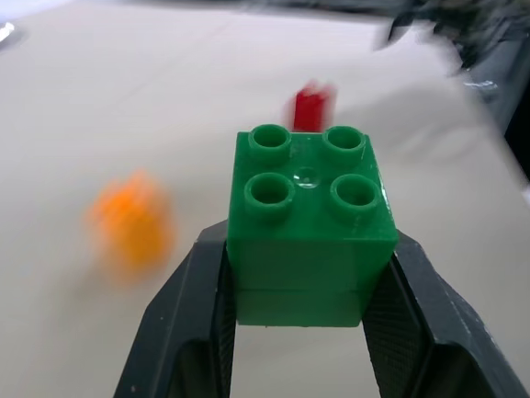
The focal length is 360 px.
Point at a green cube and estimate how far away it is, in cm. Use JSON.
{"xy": [311, 234], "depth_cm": 6.9}
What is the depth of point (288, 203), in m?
0.069
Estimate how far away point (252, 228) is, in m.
0.070
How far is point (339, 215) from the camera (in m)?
0.070
